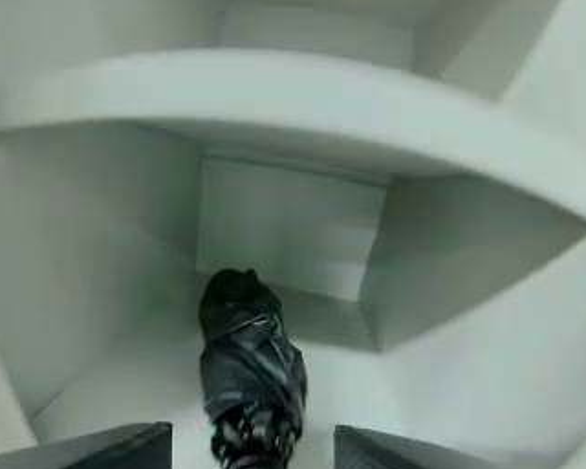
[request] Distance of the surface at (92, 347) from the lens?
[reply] 19.0 centimetres
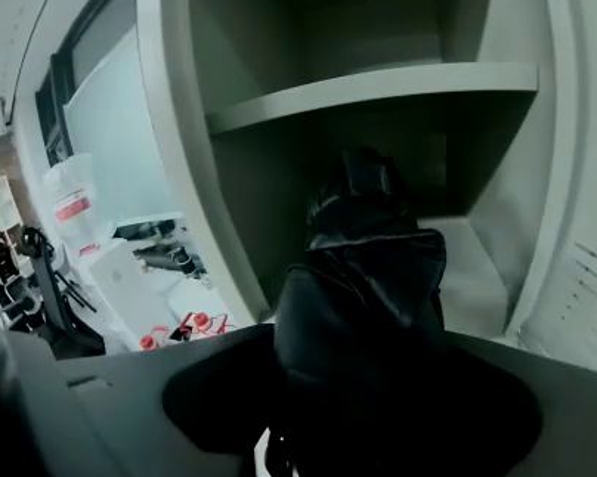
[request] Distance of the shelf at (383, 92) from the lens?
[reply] 12.7 centimetres
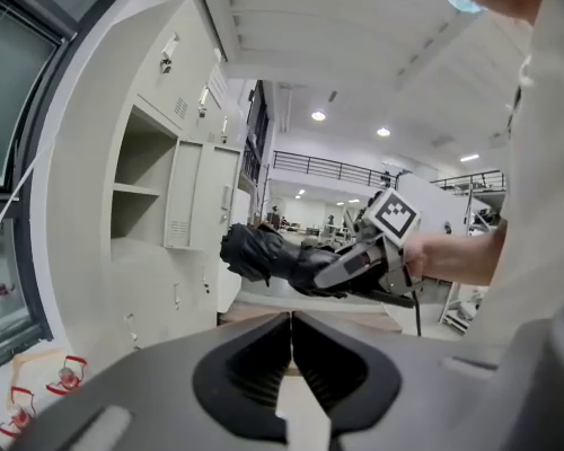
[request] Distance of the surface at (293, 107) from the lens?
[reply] 524.4 centimetres
